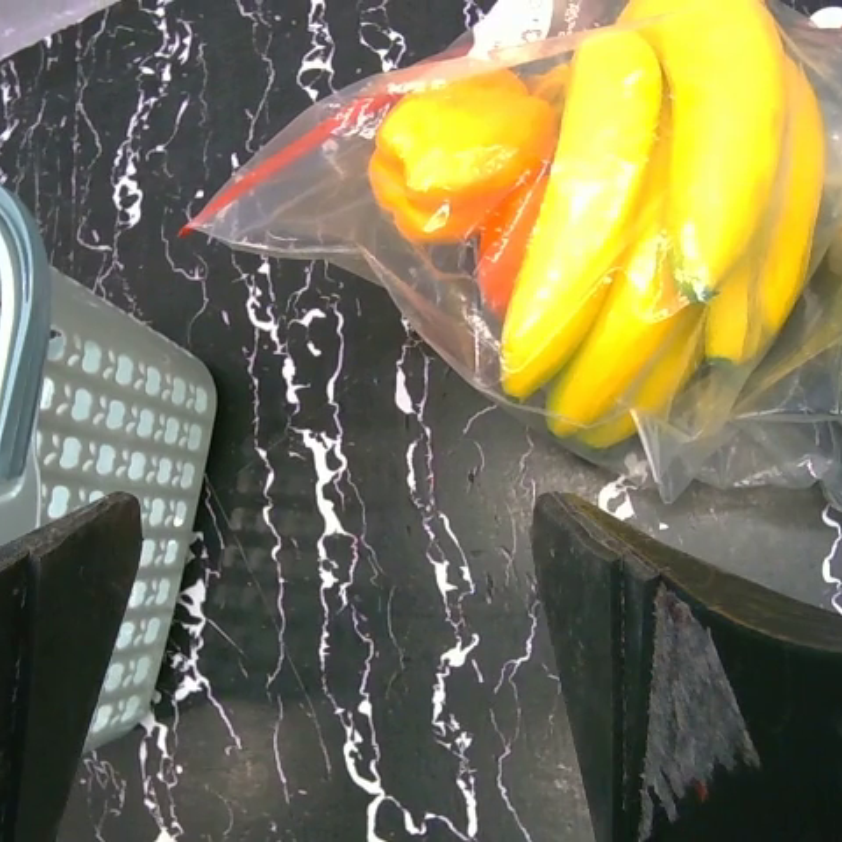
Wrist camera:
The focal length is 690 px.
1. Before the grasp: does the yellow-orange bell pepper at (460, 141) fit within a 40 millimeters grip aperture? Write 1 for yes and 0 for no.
0
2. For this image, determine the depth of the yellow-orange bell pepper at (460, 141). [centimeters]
The yellow-orange bell pepper at (460, 141) sits about 28.4 centimeters away.
